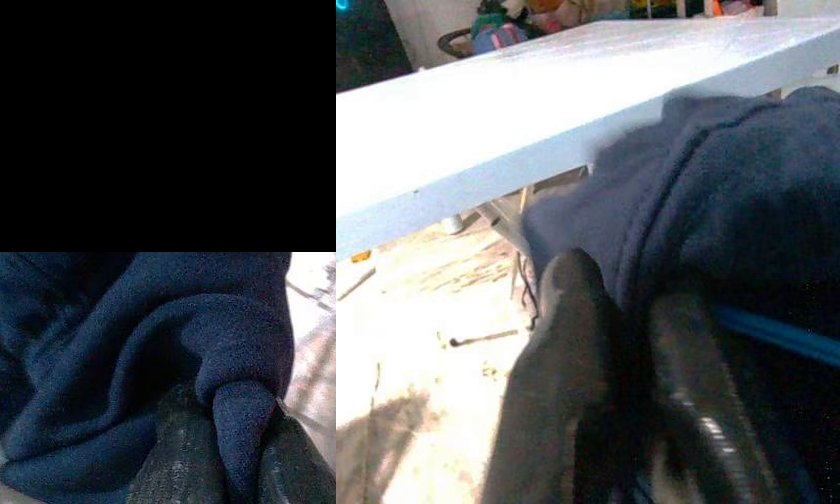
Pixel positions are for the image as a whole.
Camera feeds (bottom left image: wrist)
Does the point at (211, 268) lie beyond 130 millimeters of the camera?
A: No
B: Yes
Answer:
A
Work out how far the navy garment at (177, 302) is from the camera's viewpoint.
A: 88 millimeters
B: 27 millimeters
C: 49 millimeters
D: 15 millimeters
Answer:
A
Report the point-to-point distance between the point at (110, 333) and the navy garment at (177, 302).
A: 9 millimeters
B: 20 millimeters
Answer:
B
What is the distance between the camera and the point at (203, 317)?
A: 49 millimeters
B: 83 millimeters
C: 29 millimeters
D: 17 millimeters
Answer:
B
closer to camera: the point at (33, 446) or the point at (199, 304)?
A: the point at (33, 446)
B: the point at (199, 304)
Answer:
B
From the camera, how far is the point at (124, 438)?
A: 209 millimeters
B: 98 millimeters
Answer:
B
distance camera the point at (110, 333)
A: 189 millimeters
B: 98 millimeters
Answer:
B
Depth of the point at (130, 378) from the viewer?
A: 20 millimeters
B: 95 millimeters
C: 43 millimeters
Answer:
B
